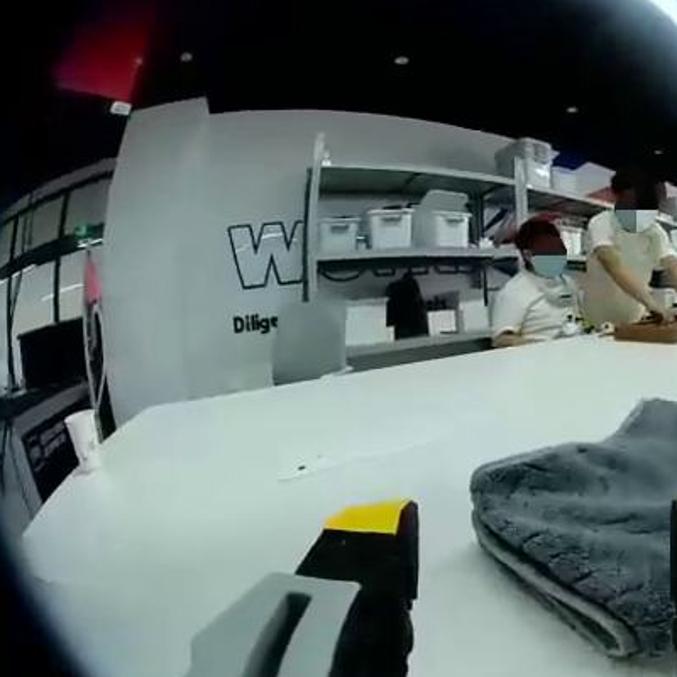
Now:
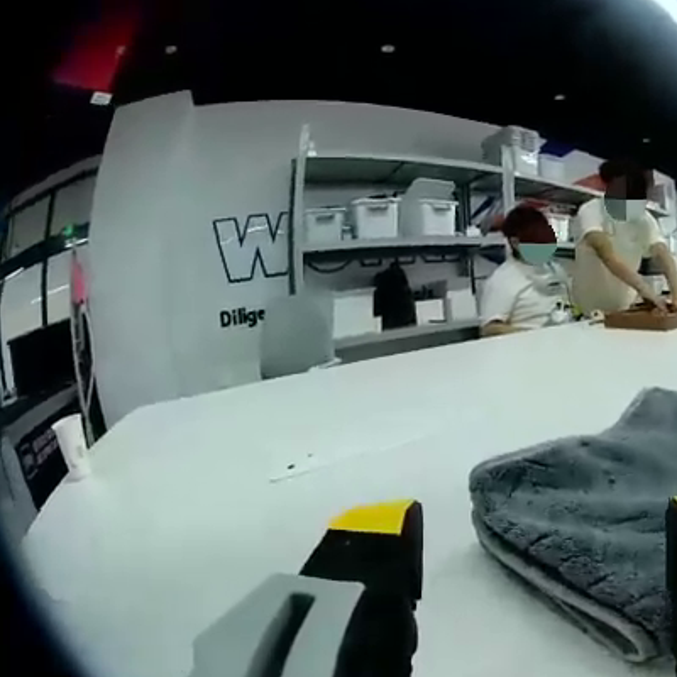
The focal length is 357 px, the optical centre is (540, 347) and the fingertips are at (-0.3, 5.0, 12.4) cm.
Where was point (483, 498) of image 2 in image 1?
[482, 499]
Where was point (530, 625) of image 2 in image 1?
[524, 622]
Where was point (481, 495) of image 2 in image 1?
[481, 496]
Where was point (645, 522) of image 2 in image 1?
[635, 523]
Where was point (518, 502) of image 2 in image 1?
[516, 503]
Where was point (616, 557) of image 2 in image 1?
[603, 555]
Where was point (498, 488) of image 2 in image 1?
[497, 489]
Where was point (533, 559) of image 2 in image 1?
[527, 556]
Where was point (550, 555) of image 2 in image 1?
[541, 552]
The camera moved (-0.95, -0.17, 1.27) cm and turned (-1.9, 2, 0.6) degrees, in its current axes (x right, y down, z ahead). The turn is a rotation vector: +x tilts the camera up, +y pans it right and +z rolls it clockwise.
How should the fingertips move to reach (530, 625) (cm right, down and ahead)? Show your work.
Same point in image 1: (524, 622)
Lens distortion: too large to triangulate
Depth by eye ≈ 15.3 cm
Right of the camera ≈ -0.6 cm
Down from the camera ≈ 15.3 cm
Offset = (right, down, depth) - fingertips = (-0.6, 15.3, 15.3) - (-0.3, 5.0, 12.4) = (-0.3, 10.3, 2.9) cm
Between the fingers? no
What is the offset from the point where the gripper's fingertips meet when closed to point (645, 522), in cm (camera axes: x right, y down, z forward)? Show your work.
Same point in image 1: (635, 523)
Lens distortion: too large to triangulate
Depth by eye ≈ 16.8 cm
Right of the camera ≈ 5.6 cm
Down from the camera ≈ 9.3 cm
Offset = (right, down, depth) - fingertips = (5.6, 9.3, 16.8) - (-0.3, 5.0, 12.4) = (5.9, 4.3, 4.4) cm
Between the fingers? no
